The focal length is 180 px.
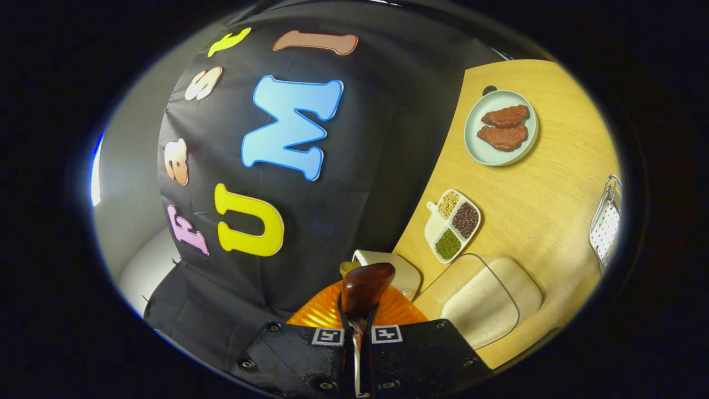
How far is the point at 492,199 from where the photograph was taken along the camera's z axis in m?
0.27

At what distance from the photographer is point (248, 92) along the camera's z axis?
0.40 m

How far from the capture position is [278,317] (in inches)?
26.72

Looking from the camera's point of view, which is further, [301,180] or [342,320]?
[301,180]

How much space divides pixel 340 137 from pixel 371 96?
6.64 inches

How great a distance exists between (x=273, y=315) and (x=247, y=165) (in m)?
0.83

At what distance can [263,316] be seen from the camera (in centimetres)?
66.4

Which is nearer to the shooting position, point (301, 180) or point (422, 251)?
point (422, 251)

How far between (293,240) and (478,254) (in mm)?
574

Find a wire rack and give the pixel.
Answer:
(606, 221)

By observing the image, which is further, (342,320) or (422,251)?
(422,251)

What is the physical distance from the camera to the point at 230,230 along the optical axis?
58.5 cm

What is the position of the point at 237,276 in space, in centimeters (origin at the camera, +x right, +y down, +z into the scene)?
(-57.4, 40.8, 65.1)

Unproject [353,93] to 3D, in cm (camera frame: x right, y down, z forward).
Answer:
(-0.6, -35.7, 42.0)

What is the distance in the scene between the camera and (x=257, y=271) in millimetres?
660

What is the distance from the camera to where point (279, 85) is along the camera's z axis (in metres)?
0.40

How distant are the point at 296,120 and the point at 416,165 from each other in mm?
394

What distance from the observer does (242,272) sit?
2.144 feet
